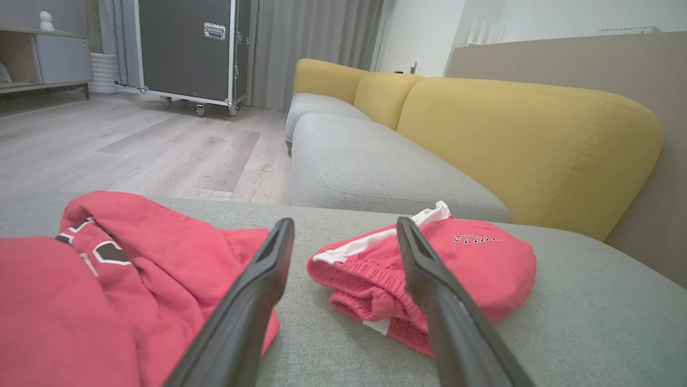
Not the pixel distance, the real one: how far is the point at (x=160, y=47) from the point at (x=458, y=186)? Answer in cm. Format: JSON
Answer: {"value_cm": 247.0}
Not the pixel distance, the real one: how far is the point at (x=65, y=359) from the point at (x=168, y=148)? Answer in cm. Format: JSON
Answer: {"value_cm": 166.1}
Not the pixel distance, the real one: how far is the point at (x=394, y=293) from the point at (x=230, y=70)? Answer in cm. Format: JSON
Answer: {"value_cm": 250.8}
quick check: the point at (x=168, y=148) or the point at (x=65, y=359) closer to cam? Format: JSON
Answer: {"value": "point at (x=65, y=359)"}
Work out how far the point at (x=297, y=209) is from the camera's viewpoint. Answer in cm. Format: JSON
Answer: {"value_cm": 39.7}
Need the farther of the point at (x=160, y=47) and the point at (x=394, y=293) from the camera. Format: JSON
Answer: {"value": "point at (x=160, y=47)"}
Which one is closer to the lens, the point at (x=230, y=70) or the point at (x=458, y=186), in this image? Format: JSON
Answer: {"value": "point at (x=458, y=186)"}
